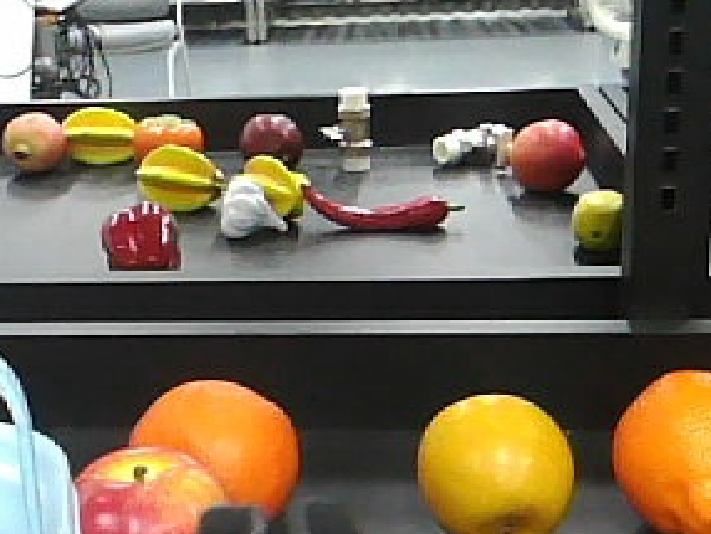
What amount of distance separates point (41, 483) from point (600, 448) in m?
0.450

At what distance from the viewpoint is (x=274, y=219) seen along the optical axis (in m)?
1.219

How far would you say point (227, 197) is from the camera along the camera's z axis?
48.19 inches

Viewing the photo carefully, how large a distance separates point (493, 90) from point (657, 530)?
3.073 ft

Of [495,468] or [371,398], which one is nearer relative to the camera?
[495,468]

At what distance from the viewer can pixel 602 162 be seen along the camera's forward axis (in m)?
1.346

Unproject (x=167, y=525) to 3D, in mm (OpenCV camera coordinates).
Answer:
(-86, 119, 560)

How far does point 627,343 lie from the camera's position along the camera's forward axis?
0.800 meters

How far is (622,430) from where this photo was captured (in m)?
0.688

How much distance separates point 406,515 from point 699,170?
0.289 m

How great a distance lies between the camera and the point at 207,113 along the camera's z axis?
1.559 meters

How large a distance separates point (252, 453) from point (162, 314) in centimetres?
29.1

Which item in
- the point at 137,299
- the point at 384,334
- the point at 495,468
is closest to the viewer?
the point at 495,468

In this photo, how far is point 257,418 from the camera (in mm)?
667

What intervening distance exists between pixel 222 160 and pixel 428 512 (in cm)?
88.7

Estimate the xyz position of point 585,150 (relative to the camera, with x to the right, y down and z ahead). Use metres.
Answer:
(0.261, -0.133, 1.439)

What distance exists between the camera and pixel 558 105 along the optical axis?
1.532 m

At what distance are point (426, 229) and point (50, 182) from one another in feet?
1.648

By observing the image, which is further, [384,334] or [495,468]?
[384,334]

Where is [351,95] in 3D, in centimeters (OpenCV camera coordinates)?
(-0.6, -20.3, 146.9)

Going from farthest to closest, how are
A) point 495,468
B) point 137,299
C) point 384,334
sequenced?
point 137,299, point 384,334, point 495,468

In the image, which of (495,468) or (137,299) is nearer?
(495,468)

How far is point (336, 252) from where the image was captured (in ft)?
3.880
